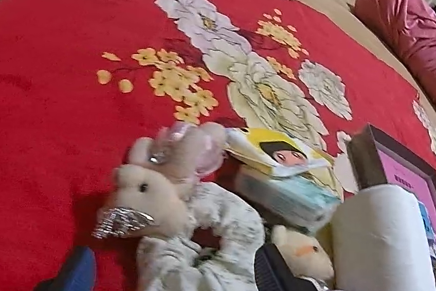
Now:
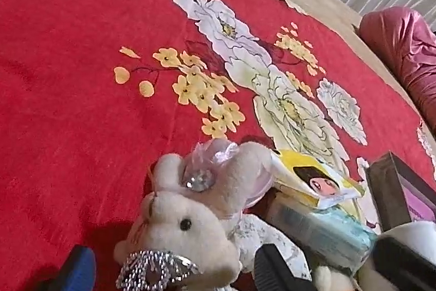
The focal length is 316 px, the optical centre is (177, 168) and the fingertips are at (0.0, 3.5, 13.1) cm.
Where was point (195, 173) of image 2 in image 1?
[157, 150]
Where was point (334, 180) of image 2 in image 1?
[302, 151]
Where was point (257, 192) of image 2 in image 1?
[208, 162]
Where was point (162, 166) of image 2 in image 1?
[134, 148]
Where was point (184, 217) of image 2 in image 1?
[142, 182]
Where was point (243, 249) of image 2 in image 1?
[198, 208]
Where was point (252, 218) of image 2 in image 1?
[209, 185]
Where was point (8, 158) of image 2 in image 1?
[7, 153]
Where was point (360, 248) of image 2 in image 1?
[313, 208]
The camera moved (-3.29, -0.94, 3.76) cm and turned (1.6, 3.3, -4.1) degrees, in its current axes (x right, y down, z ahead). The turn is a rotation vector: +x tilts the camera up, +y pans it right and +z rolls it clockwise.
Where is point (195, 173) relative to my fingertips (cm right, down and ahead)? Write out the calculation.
In image 1: (157, 150)
Lens distortion: small
With the camera's turn undone = (157, 150) rotated by (-1.6, -3.3, 4.1) degrees = (140, 157)
Disparity in x = 140 - 195 = -55 px
Pixels from centre = 140 - 177 = -37 px
Depth = (focal length * move right - pixels from centre * move ahead) / disparity = (316 * (-3.29) - (-37) * 3.76) / (-55) = (-1039.64 - (-139.12)) / (-55) = -900.52 / (-55) = 16.4 cm
Right of the camera = (x - centre x) * depth / focal length = (195 - 177) * 16.4 / 316 = 0.9 cm
Down from the camera = (y - centre y) * depth / focal length = (173 - 168) * 16.4 / 316 = 0.3 cm
From the fingertips = (right, down, depth) - fingertips = (0.9, 0.3, 16.4) - (0.0, 3.5, 13.1) = (0.9, -3.2, 3.3) cm
Would closing now pinch that exact spot? no
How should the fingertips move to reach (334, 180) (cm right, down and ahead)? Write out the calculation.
In image 1: (302, 151)
Lens distortion: too large to triangulate
Depth by eye: about 25.2 cm
Right of the camera: about 13.7 cm
Down from the camera: about 1.0 cm
From the fingertips = (right, down, depth) - fingertips = (13.7, 1.0, 25.2) - (0.0, 3.5, 13.1) = (13.7, -2.5, 12.1) cm
Would closing now pinch that exact spot? no
